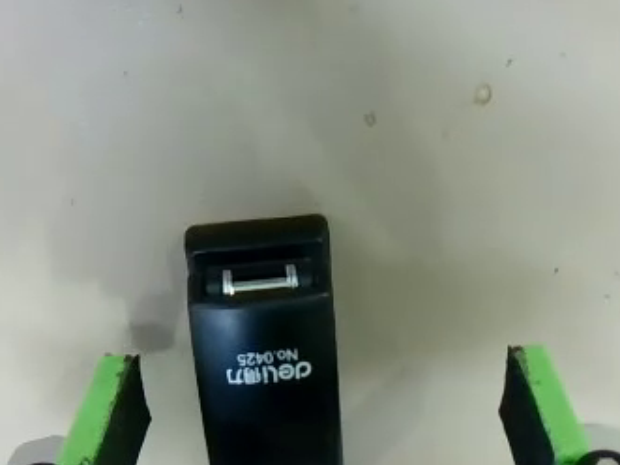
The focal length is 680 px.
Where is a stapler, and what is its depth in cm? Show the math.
Pixel: (265, 409)
Opposite edges: (201, 408), (337, 398)
Size in pixels = √((337 - 201)² + (408 - 398)²) = 136 px
True size ≈ 2.4 cm
Depth = focal length × true size / size in pixels = 680 × 2.4 / 136 = 12.0 cm
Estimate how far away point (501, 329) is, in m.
0.148
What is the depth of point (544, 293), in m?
0.144
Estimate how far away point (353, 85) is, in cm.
12.9
